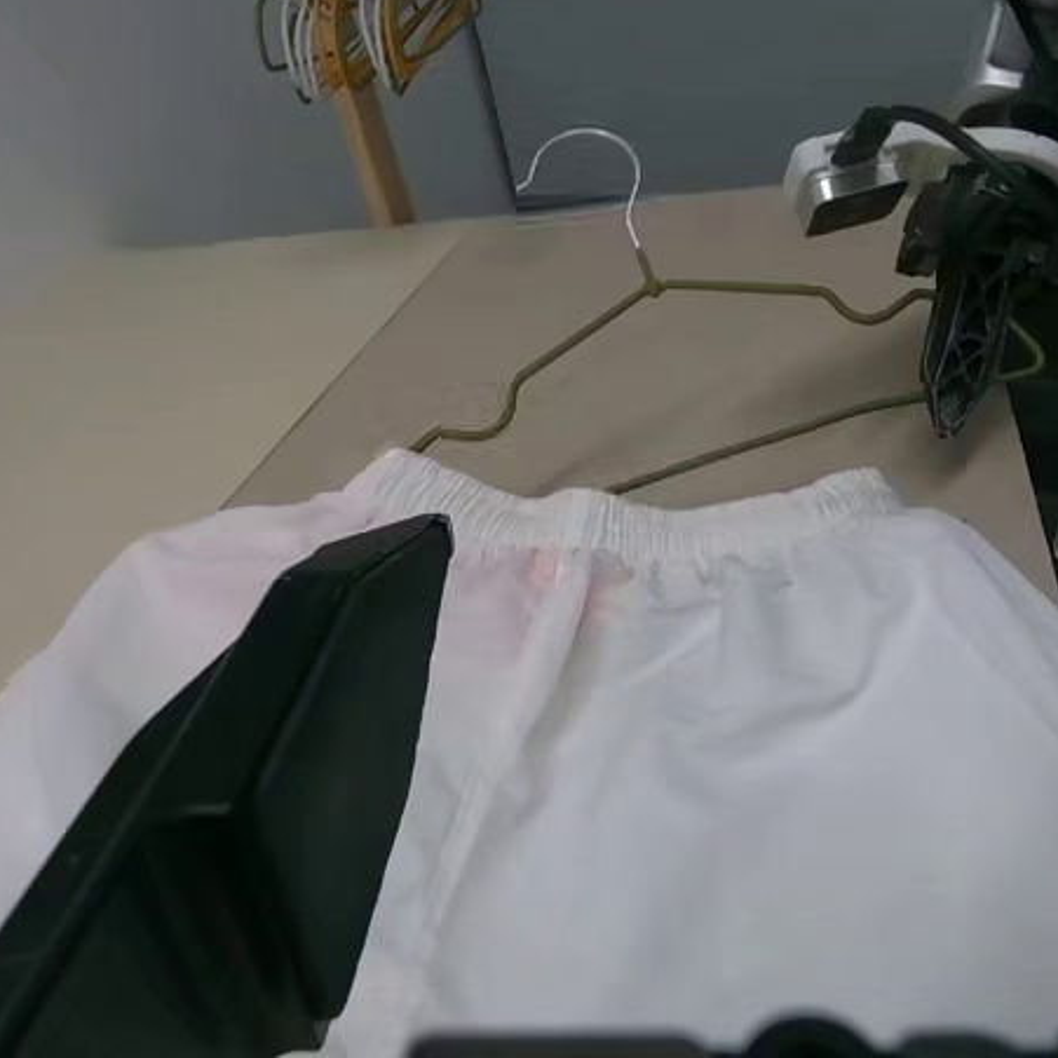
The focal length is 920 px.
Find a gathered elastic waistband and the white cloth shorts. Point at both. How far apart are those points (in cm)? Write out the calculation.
Gathered elastic waistband: pixel (402, 484), depth ≈ 40.0 cm
White cloth shorts: pixel (763, 758), depth ≈ 27.7 cm
Offset in the image plane ≈ 16.7 cm
Depth offset = 40.0 - 27.7 = 12.3 cm
Straight-line distance = √(offset in the image plane² + depth offset²) = √(16.7² + 12.3²) = 20.7 cm
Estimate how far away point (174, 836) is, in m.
0.060
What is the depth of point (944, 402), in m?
0.381
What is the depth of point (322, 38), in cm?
63.0
